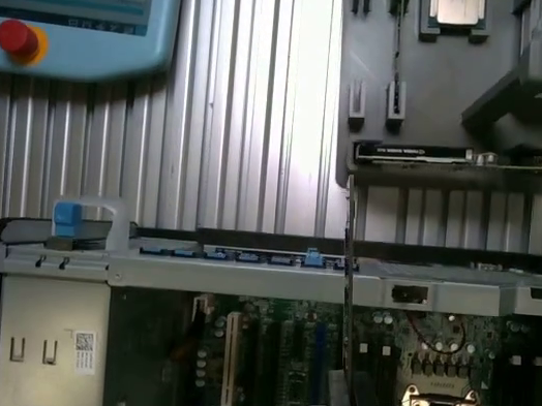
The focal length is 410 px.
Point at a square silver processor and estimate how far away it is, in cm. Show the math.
Pixel: (457, 3)
Edges: (430, 0), (486, 3)
Apparent span = √((486 - 430)² + (3 - 0)²) = 56 px
Physical span ≈ 5.2 cm
Depth = focal length × physical span / apparent span = 410 × 5.2 / 56 = 38.1 cm
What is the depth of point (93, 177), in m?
0.404
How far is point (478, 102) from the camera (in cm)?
34.5
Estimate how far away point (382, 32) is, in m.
0.390
